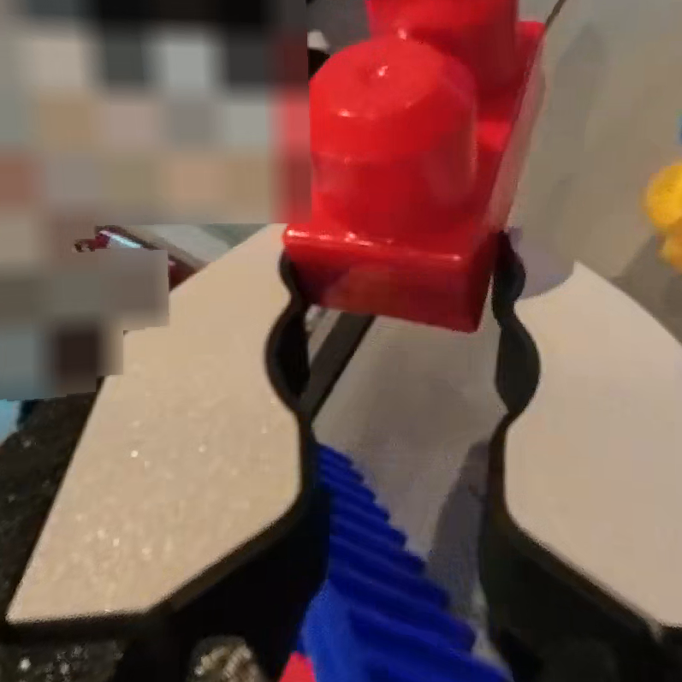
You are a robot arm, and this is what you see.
Seen from the camera, the spot at pixel column 277, row 325 lies at a depth of 10.0 centimeters.
From the lens, the spot at pixel column 567, row 451 is about 7.9 centimeters away.
A straight line from the spot at pixel column 497, row 236 to the spot at pixel column 206, row 570 would be 7.4 centimeters long.
The spot at pixel column 206, row 570 and the spot at pixel column 497, row 236 differ in depth, and the closer of them is the spot at pixel column 206, row 570.
The real-world distance between the spot at pixel column 567, row 451 and the spot at pixel column 277, row 325 is approximately 4.4 centimeters.
